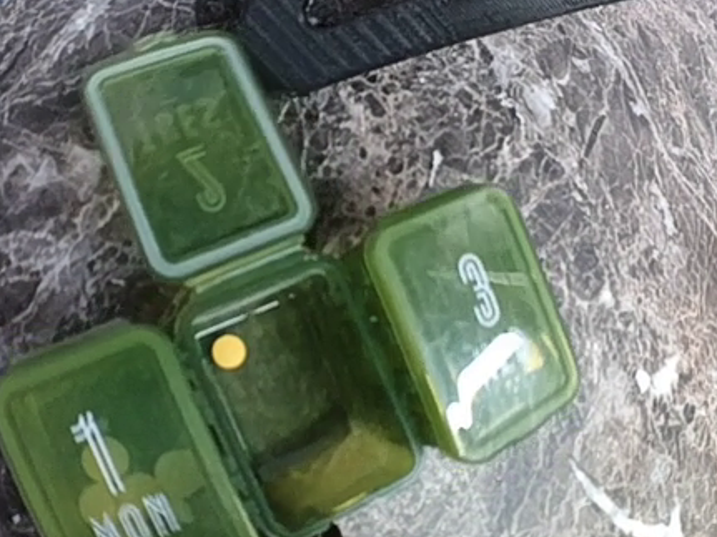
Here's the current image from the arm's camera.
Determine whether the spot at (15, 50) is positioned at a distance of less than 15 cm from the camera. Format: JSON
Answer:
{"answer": true}
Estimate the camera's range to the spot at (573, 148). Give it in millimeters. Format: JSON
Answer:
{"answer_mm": 139}
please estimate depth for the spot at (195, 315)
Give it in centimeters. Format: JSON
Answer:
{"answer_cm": 8.1}
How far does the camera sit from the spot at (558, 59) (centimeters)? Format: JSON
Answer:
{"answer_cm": 14.4}
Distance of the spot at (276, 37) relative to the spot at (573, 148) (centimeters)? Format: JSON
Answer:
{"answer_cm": 8.4}
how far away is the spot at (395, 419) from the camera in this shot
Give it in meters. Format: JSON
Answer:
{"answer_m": 0.088}
